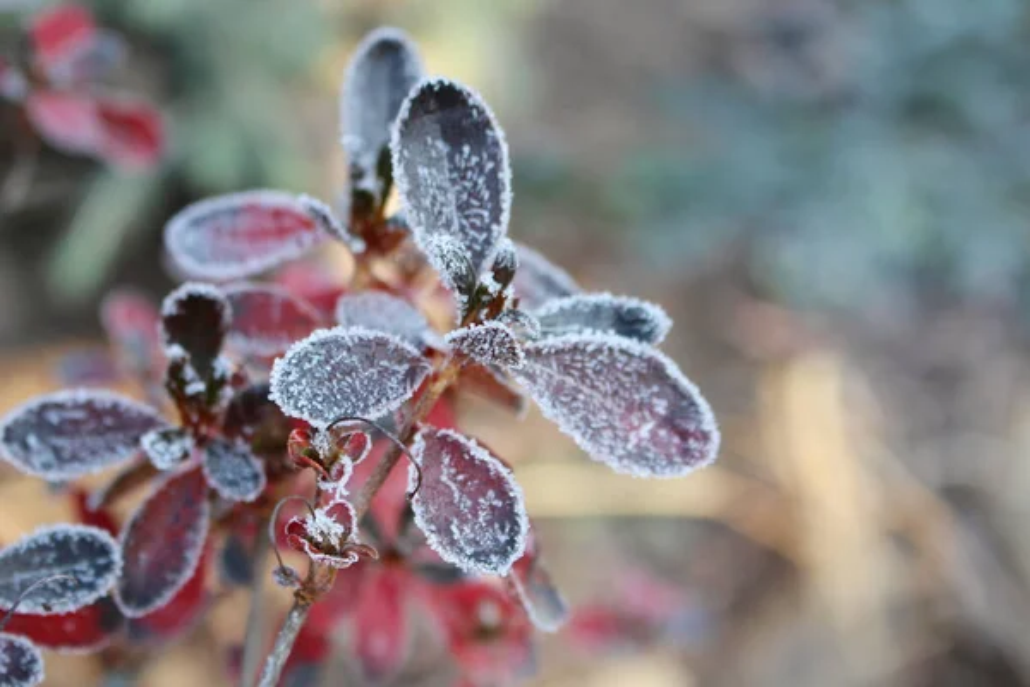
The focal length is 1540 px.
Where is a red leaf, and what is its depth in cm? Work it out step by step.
Pixel: (163, 543)
Opposite edges: (131, 615), (198, 468)
Size in pixels = √((198 − 131)² + (615 − 468)²) = 162 px
Real size ≈ 1.9 cm
Distance from the camera = focal length × real size ÷ size in pixels = 1540 × 1.9 ÷ 162 = 18.1 cm
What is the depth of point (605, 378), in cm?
16.3
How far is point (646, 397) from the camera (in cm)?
16.3
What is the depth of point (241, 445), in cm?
18.1
